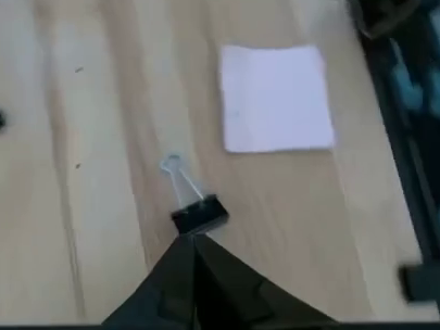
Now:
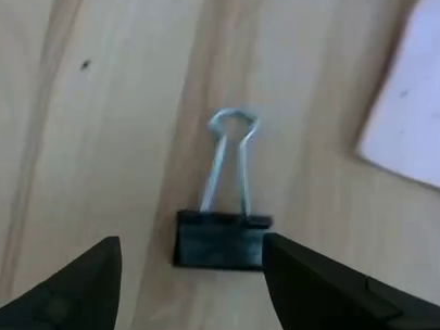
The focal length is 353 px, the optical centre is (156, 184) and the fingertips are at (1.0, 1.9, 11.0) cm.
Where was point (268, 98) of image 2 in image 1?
[174, 142]
